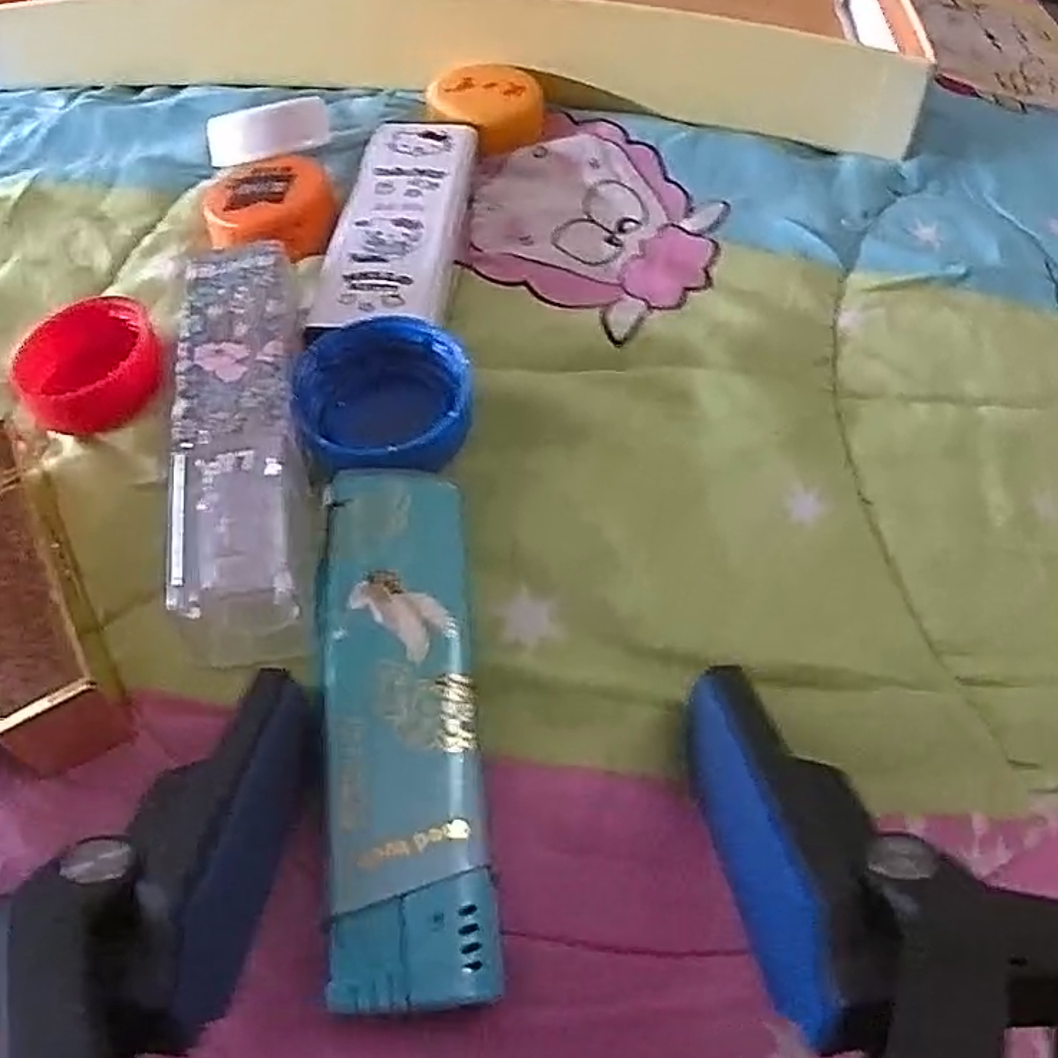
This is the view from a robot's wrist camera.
If the red cap located at x=85, y=366 is nudged a bit to the right in the camera view, does the horizontal gap between it and the orange cap located at x=500, y=101 shrink?
yes
After the wrist spins the camera 180 degrees about its viewing axis, where does the white cap located at x=284, y=127 appear, right or left?
right
In the camera's view, should the gripper head right or left to get from the orange cap located at x=500, y=101 to the red cap located at x=85, y=366?
left
